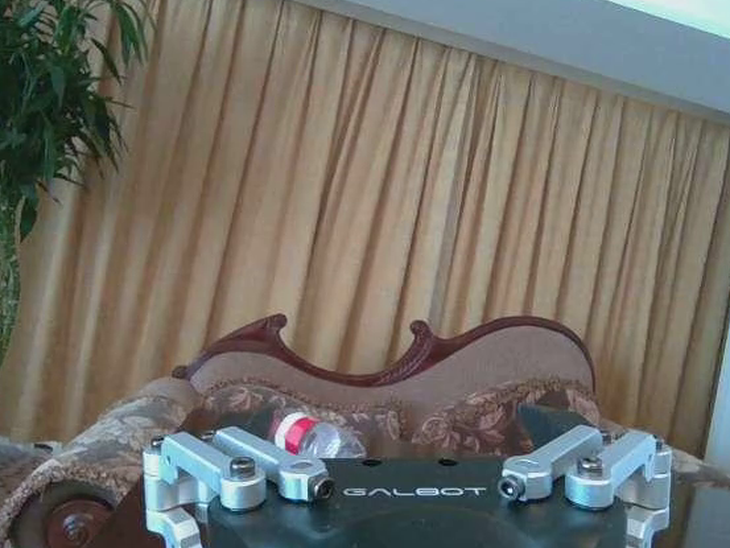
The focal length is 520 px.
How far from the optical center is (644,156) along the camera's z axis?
9.378ft

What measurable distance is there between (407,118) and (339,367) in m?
1.283

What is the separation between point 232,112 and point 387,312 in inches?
47.36

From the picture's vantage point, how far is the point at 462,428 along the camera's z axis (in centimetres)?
179.7

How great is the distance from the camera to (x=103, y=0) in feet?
7.349

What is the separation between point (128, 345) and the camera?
2.411 m

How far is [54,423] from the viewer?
7.687 ft

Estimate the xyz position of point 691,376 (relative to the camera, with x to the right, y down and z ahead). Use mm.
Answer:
(1838, 581, 2875)

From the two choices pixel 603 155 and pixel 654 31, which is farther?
pixel 603 155

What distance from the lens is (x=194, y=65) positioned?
246.2 centimetres

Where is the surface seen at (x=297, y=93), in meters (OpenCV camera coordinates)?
(-0.325, -0.873, 2.547)

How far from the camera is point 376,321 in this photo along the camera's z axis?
257.6cm

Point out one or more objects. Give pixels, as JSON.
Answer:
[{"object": "bottle", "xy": [306, 435]}]

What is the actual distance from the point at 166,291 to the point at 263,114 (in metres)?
0.954

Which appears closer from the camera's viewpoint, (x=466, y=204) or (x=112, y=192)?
(x=112, y=192)

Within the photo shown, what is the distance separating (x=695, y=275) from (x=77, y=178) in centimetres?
321.3

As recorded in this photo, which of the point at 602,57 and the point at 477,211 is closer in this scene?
the point at 602,57

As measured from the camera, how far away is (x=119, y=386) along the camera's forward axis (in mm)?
2393
